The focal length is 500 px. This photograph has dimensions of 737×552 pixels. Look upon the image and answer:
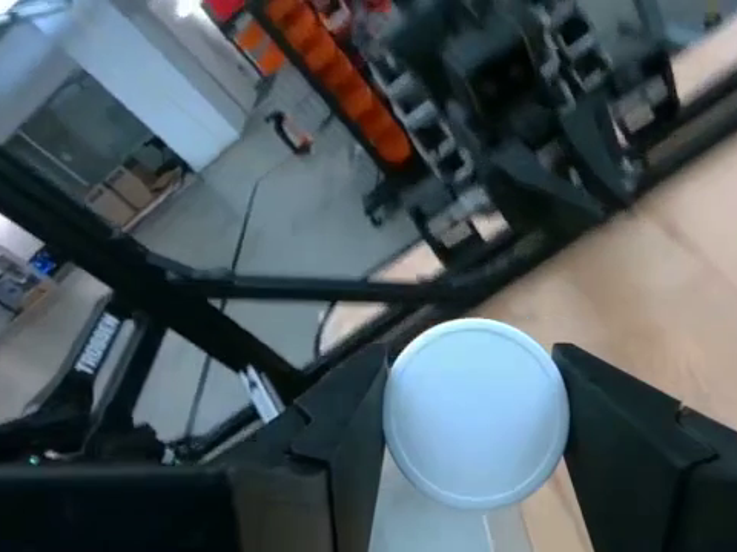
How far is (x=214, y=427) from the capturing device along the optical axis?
70.2 centimetres

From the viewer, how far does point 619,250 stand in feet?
1.53

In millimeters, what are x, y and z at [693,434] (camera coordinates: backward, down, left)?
(-60, 21, -42)

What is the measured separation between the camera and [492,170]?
293 millimetres

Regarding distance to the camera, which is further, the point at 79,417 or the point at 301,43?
the point at 301,43

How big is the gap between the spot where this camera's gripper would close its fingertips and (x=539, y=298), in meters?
0.42

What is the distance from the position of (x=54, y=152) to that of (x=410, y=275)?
561.9cm

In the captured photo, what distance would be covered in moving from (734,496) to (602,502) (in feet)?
0.11

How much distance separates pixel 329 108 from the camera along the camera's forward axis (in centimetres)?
269.9

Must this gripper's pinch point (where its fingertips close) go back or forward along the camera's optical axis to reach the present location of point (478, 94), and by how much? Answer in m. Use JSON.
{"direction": "forward", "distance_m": 0.188}

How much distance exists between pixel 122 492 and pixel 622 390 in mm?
70

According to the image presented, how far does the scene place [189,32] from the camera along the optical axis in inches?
192.24

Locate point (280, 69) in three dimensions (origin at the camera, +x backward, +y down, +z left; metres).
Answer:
(-2.613, -1.063, 0.447)

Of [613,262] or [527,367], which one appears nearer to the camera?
[527,367]

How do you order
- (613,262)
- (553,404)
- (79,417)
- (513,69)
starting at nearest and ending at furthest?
(553,404) < (513,69) < (613,262) < (79,417)

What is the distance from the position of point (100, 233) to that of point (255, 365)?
202 mm

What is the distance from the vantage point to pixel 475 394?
9.1 cm

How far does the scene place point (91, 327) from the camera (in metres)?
0.68

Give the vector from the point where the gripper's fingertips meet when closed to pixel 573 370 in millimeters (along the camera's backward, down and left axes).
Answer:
(22, -2, -15)

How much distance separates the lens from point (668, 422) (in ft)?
0.21

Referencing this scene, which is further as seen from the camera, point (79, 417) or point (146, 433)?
point (146, 433)

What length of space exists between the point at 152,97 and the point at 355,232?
3.21 metres

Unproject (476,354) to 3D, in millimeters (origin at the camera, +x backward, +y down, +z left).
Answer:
(-92, 15, -20)

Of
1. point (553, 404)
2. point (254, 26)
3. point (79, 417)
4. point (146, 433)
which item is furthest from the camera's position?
point (254, 26)

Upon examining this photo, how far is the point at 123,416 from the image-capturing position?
644 mm

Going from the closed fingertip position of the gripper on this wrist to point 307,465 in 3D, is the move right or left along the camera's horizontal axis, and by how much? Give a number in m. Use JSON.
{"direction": "left", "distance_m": 0.028}

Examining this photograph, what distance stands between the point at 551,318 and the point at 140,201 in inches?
224.80
